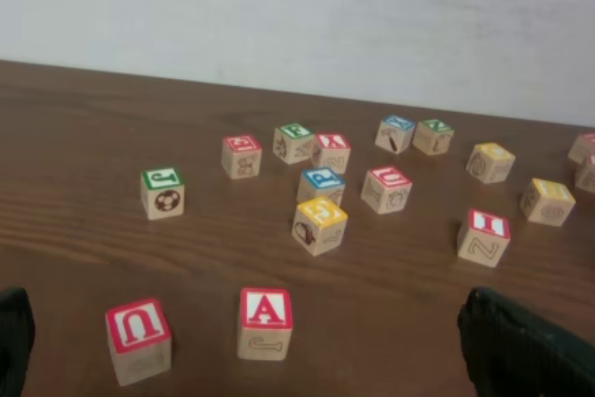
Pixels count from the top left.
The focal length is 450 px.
Operator: If the gripper were to line up with the cube @ [320, 217], would it shift left or right?
Robot: I'm going with right.
Operator: Work out how far the gripper fingertips are from the picture block @ [242, 148]. In centimetres, please. Roughly is fine.
Robot: My estimate: 33 cm.
Operator: How far in the gripper's pointing direction does the cube @ [320, 217] lie beyond the fingertips, in centimetres? Roughly is fine.
Robot: The cube @ [320, 217]: 22 cm.
